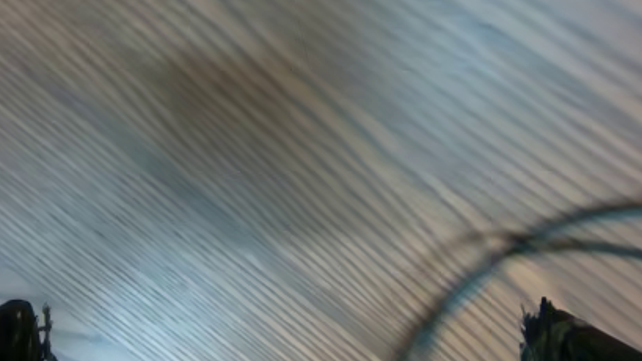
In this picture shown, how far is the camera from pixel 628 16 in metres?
0.210

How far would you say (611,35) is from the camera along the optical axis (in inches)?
8.36

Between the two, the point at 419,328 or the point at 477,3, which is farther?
the point at 419,328

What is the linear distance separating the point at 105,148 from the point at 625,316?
0.252 metres

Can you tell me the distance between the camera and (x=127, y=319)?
24.3 centimetres

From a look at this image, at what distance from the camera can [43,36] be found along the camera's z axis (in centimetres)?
20.3

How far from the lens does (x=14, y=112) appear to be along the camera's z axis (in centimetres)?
21.2

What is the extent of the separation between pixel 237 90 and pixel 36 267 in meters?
0.128

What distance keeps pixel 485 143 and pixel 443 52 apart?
4.4 cm

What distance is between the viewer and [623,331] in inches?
9.97

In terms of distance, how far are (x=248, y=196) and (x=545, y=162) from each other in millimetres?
131

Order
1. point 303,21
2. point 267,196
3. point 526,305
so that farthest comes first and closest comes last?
point 526,305, point 267,196, point 303,21

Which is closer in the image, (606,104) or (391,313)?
(606,104)

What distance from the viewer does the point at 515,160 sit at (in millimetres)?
226

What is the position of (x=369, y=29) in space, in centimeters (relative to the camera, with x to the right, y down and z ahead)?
(2.0, -6.2, 20.8)

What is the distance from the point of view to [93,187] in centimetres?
22.3

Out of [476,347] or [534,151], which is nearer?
[534,151]

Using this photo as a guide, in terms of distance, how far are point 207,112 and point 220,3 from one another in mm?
45

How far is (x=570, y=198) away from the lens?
232mm

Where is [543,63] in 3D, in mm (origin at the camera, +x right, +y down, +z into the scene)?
(92, -49, 215)

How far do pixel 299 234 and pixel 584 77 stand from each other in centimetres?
13.9

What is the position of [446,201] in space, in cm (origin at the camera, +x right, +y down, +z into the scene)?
(5.5, 0.9, 23.1)

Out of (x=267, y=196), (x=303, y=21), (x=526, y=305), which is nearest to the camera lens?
(x=303, y=21)
